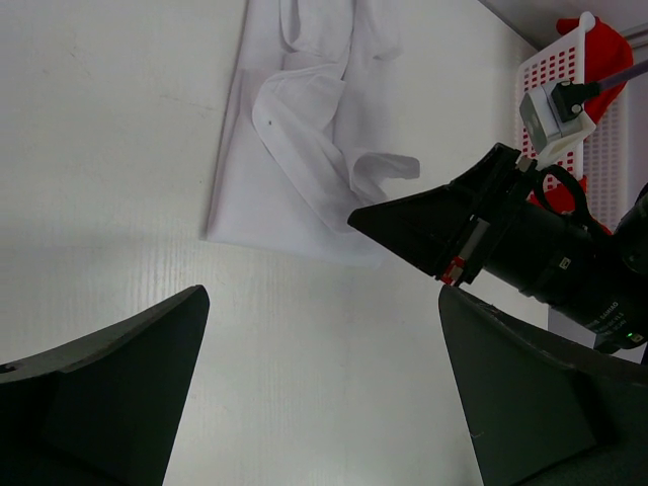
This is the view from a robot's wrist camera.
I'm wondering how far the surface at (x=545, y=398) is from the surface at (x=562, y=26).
72.7 cm
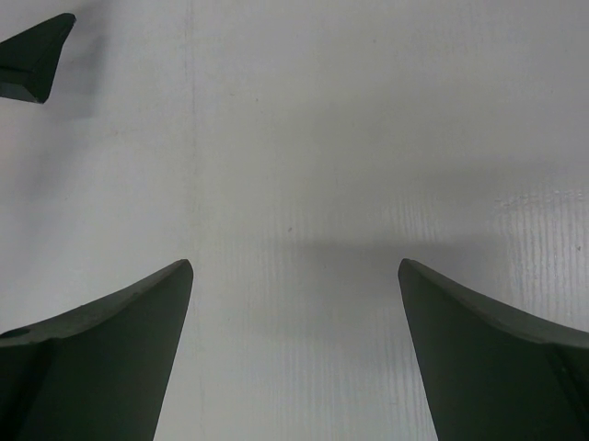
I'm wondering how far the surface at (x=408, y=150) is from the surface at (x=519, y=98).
6.3 cm
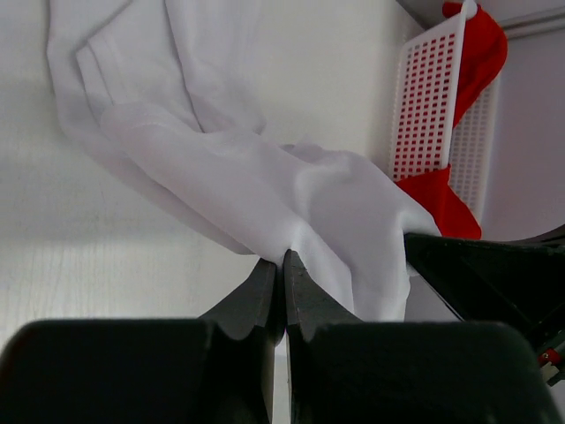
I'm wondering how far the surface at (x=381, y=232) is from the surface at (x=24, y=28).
25.1 cm
